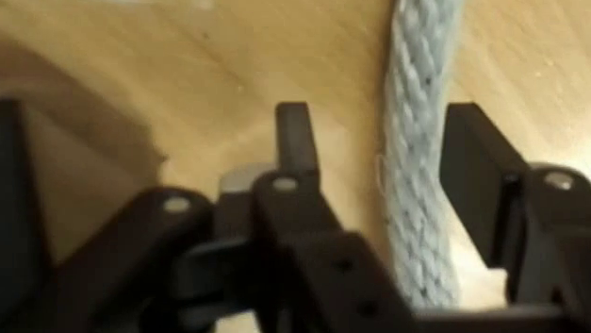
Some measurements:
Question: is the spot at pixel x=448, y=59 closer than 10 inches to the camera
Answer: yep

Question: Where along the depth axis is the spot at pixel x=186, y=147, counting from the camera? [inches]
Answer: about 7.5 inches

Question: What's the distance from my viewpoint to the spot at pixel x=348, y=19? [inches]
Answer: about 7.6 inches

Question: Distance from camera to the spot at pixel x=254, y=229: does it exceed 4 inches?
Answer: yep

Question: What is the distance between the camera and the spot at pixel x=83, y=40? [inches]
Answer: about 6.9 inches

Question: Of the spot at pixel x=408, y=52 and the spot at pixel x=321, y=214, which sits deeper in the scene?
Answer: the spot at pixel x=408, y=52

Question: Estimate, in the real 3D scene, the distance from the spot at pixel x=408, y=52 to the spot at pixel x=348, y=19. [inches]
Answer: about 0.8 inches

